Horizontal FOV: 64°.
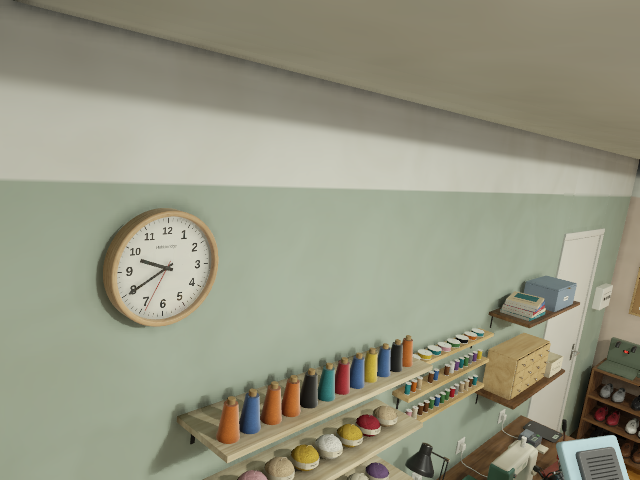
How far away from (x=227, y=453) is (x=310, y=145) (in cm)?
92.2

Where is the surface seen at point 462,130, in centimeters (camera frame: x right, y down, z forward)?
(63.3, -48.6, 229.2)

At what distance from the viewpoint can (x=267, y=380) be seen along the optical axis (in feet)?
5.620

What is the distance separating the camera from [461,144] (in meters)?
2.311

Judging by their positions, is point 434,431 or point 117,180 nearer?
point 117,180

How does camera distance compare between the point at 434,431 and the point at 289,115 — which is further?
the point at 434,431

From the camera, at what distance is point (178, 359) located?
1431 millimetres

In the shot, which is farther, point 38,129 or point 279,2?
point 38,129

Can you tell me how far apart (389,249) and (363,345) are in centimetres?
40.2

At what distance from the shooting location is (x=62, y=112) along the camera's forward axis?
3.540ft

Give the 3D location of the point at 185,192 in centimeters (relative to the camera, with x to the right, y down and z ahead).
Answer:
(-34.8, -12.3, 133.4)

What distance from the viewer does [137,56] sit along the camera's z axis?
1.168 m

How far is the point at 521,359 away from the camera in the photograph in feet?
9.600

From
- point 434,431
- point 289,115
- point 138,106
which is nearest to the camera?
point 138,106

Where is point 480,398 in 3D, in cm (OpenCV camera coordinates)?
(97.3, 96.1, 312.9)

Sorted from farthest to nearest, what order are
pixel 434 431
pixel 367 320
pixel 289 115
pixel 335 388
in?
pixel 434 431
pixel 367 320
pixel 335 388
pixel 289 115

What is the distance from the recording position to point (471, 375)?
116.25 inches

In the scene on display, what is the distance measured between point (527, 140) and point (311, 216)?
168.4 cm

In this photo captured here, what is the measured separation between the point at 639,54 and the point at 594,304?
14.142 ft

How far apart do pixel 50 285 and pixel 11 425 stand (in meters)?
0.322

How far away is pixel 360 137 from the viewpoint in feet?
5.887

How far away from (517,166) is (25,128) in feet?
7.977

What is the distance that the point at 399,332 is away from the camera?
2.267m
